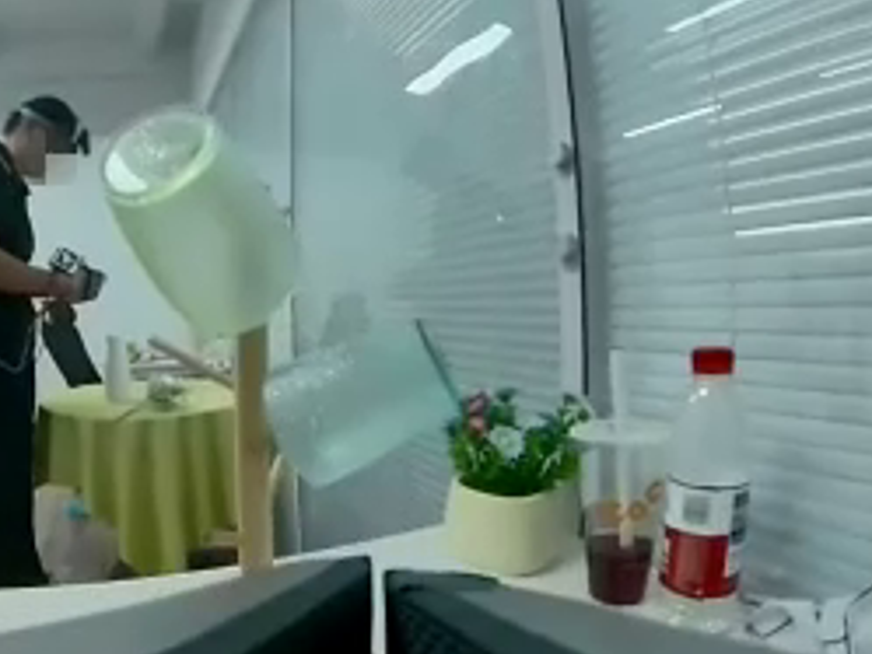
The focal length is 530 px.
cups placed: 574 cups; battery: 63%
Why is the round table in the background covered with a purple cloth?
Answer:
The cloth on that table is actually yellow-green, not purple, and the photo doesn't show why it's there.
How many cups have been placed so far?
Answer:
So far, 574 cups have been placed.
How long do you think the pale blue cup @ column 365, row 407 is?
Answer:
around 99 mm
Jaw opening for the pale blue cup @ column 365, row 407?
Answer:
around 70 mm
how far is the pale blue cup @ column 365, row 407 from the pale green cup @ column 201, row 225 in real life
Answer:
around 138 mm
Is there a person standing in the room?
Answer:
Yes, on the left
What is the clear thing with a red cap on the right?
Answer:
A plastic bottle
